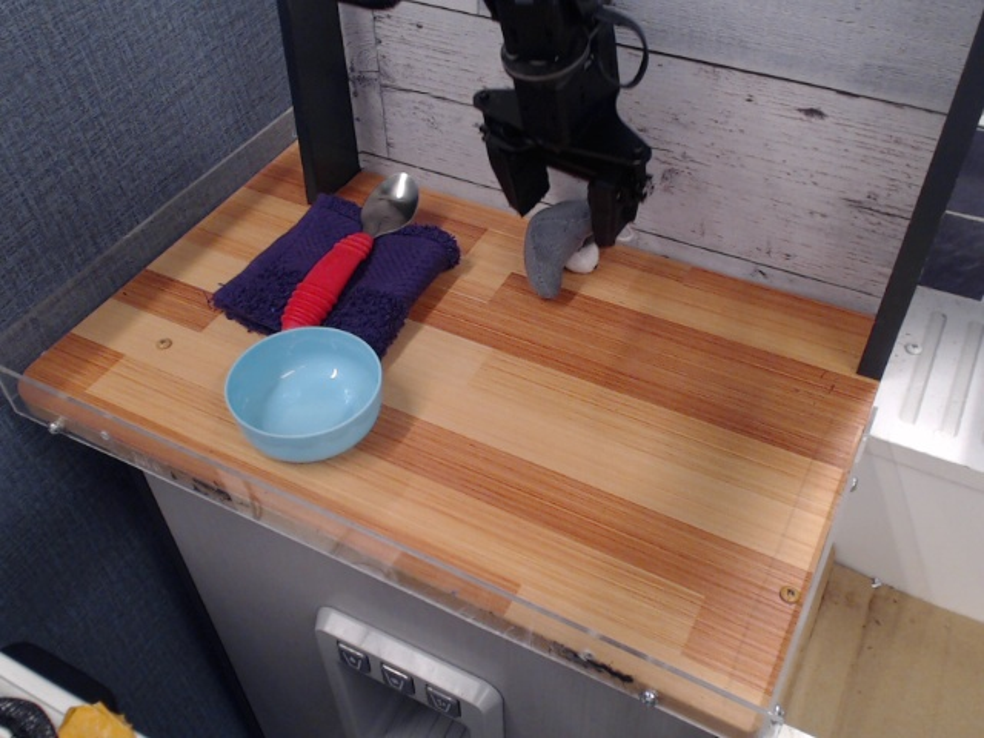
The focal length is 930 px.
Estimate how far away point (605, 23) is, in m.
0.421
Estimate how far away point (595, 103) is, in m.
0.446
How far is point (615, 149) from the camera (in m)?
0.437
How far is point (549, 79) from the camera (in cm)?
40.6
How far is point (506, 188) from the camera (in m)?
0.503
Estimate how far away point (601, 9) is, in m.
0.426
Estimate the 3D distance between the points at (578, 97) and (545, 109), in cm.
1.6
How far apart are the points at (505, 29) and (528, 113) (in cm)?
4.9
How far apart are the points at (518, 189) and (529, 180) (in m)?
0.010
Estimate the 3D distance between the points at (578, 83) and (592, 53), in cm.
1.5
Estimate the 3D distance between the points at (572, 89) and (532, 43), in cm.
3.2
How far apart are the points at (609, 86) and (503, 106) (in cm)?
5.4
